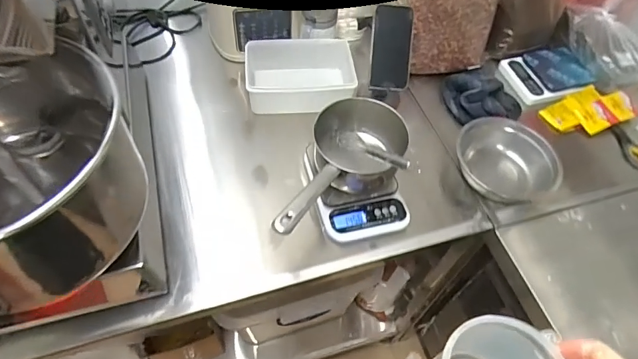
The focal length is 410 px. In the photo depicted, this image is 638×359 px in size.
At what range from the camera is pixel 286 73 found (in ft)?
2.980

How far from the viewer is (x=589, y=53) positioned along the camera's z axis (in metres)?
0.936

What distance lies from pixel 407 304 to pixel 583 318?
64.3cm

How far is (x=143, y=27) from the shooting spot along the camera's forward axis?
958 millimetres

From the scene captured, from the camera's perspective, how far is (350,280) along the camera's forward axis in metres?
1.001

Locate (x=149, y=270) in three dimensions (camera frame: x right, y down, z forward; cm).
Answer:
(-26.1, 14.0, 63.7)

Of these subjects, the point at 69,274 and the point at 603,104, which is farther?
the point at 603,104

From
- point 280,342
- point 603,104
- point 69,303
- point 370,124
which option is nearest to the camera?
point 69,303

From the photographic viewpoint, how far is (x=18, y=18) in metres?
0.352

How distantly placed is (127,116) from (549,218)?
76.7 cm

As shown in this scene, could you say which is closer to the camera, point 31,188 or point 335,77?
point 31,188

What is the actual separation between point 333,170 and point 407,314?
79.9 cm

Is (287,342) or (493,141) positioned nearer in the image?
(493,141)

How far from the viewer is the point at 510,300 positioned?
0.774 m

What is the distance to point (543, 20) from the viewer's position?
926 millimetres

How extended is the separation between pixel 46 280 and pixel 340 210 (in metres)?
0.430

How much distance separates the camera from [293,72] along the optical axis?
2.987 ft

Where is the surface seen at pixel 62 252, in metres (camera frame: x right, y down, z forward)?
(-0.311, 0.088, 0.503)

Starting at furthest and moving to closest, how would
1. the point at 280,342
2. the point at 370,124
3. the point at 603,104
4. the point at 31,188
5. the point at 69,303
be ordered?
the point at 280,342, the point at 603,104, the point at 370,124, the point at 69,303, the point at 31,188

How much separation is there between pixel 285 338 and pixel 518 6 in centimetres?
115.0

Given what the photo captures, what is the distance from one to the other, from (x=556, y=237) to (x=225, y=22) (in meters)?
0.761

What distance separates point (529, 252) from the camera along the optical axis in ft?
2.365

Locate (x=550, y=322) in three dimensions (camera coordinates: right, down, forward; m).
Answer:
(0.364, 0.224, 0.652)
